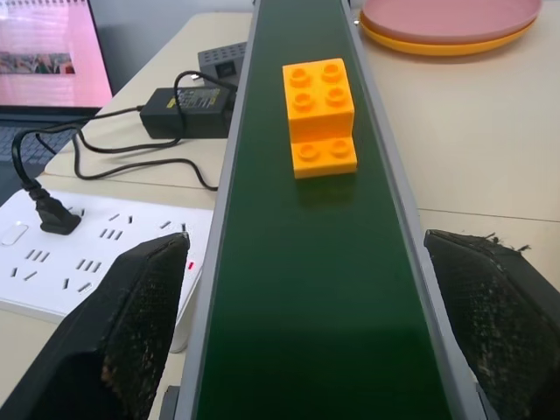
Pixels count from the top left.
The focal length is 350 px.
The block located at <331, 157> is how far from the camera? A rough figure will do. About 7 in
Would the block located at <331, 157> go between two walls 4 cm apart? Yes
